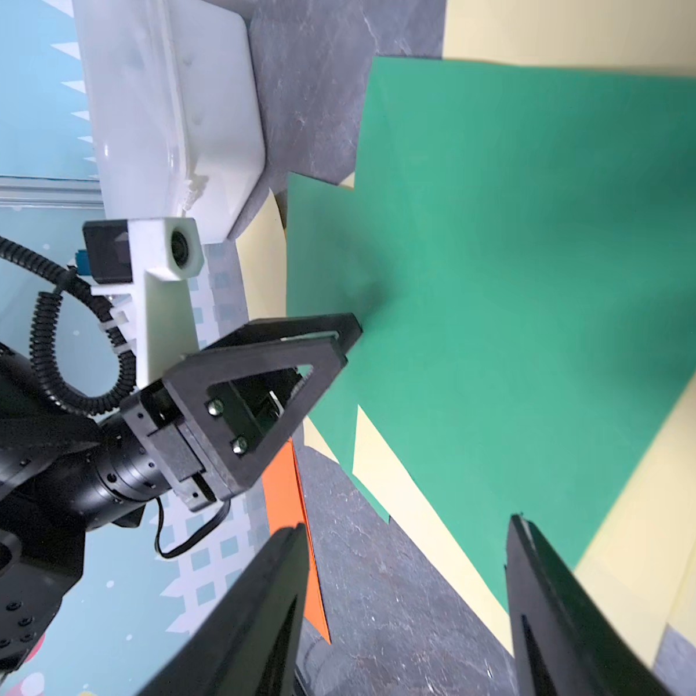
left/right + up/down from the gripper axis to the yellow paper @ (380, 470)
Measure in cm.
Left by 1.5 cm; down by 10.2 cm

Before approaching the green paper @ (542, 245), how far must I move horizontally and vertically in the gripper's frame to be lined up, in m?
Right by 0.049 m; up by 0.054 m

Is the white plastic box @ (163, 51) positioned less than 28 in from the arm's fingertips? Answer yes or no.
Yes

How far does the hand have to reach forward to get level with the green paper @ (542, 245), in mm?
74 mm

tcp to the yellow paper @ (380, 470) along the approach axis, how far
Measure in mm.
132 mm

